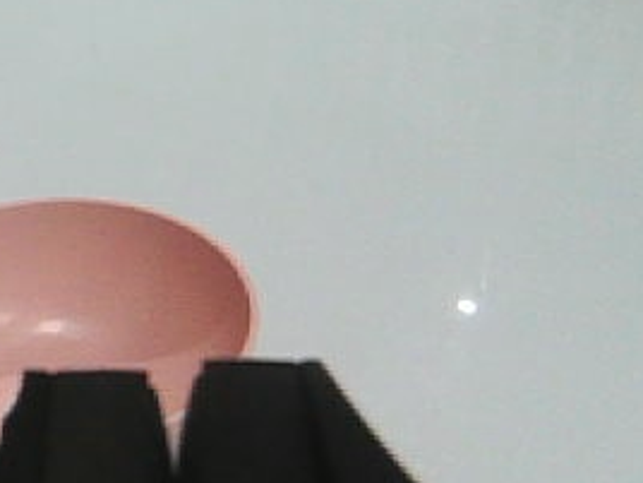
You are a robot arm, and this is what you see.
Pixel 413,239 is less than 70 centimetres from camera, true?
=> yes
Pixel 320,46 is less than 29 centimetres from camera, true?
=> no
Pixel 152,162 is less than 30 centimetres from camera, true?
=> no
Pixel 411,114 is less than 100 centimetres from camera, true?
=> yes
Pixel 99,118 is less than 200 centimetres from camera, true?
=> yes
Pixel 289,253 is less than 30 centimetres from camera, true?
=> no
